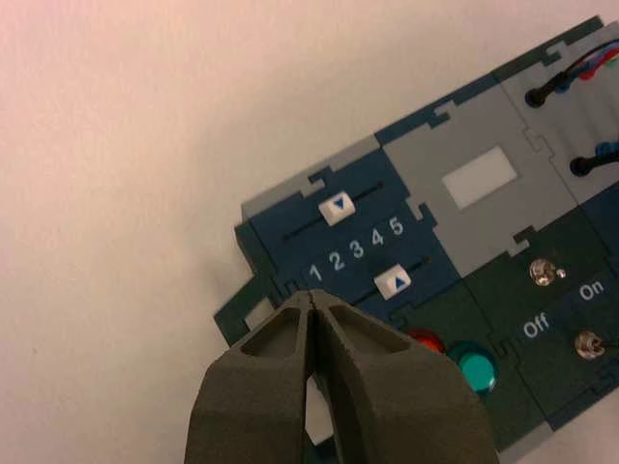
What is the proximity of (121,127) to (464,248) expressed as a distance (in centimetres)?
28.2

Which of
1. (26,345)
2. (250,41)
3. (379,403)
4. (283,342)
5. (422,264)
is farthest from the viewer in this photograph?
(250,41)

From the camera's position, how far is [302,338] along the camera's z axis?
99mm

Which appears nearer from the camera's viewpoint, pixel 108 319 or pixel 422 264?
pixel 422 264

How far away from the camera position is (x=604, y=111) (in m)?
0.304

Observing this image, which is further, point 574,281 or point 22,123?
point 22,123

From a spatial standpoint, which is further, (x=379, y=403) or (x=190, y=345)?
(x=190, y=345)

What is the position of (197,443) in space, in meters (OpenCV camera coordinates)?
(-0.018, 0.035, 0.067)

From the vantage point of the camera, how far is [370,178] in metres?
0.272

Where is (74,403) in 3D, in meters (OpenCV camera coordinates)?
(-0.177, 0.130, 0.302)

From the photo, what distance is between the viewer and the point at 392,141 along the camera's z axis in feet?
0.913

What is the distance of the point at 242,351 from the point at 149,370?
10.29 inches

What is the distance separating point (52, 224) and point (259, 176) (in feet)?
0.558

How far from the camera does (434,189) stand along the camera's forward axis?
27.8 centimetres

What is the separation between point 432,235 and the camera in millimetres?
272

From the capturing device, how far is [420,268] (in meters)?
0.267

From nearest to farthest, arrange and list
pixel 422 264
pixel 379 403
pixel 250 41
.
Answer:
pixel 379 403 → pixel 422 264 → pixel 250 41

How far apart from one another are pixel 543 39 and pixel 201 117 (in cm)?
32.9

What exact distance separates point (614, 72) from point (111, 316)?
0.411 m

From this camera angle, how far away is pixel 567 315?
0.277m

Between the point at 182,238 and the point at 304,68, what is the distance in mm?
183

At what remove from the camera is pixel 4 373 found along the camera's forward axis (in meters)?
0.298

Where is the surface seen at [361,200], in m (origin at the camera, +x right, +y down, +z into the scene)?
(0.032, -0.020, 0.269)
